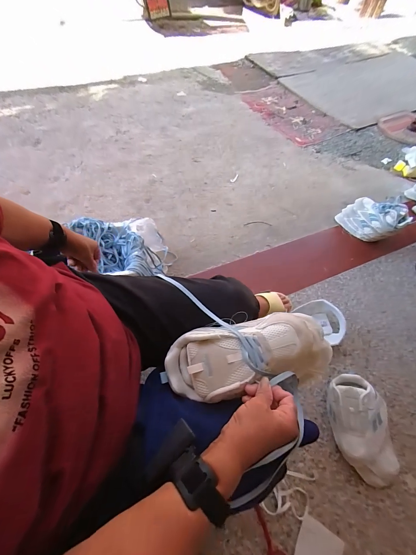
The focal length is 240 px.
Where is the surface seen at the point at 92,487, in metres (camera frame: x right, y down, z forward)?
(-0.128, 0.233, 0.272)

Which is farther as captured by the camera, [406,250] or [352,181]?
[352,181]

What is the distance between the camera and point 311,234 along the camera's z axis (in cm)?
107.0

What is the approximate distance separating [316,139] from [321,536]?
1848 mm

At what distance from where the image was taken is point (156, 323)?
40.5 cm

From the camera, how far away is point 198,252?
103.9cm

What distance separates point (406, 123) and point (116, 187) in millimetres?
1928

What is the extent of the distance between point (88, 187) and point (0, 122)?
0.973 metres

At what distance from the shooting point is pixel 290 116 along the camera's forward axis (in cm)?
171.2

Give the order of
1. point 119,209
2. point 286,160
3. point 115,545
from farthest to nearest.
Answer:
1. point 286,160
2. point 119,209
3. point 115,545

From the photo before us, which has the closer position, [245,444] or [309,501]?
[245,444]

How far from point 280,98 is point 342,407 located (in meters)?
2.034

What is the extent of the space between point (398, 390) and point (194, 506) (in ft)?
2.805

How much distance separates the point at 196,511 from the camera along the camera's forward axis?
23.6cm

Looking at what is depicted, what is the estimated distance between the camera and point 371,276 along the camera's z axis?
3.227 feet

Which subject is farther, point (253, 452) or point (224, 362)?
point (224, 362)

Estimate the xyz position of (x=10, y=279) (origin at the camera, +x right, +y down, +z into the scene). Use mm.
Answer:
(-183, 2, 226)

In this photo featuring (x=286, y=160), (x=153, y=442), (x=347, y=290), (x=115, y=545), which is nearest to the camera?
(x=115, y=545)

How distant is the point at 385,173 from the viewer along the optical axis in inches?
54.64

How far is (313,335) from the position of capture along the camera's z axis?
15.25 inches

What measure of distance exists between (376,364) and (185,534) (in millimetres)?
847

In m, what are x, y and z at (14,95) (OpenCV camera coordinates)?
(-1.450, -1.363, 1.834)

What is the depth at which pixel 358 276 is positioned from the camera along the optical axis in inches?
38.63
